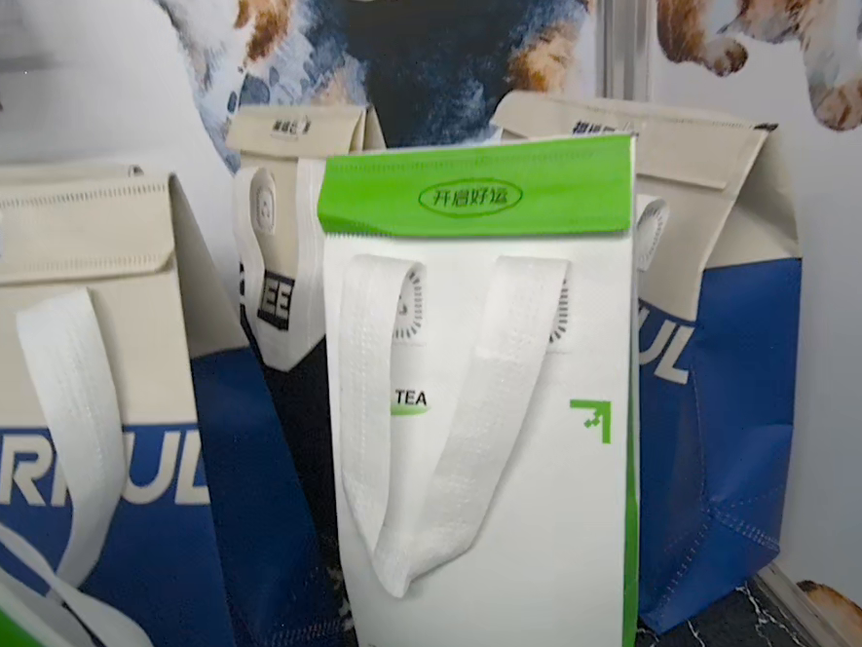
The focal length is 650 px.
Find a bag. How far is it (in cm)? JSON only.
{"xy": [720, 285], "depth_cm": 31.8}
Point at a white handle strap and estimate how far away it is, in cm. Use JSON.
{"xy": [428, 542], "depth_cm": 25.7}
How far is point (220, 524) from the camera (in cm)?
26.3
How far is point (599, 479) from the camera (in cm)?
24.5
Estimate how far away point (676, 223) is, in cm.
30.4
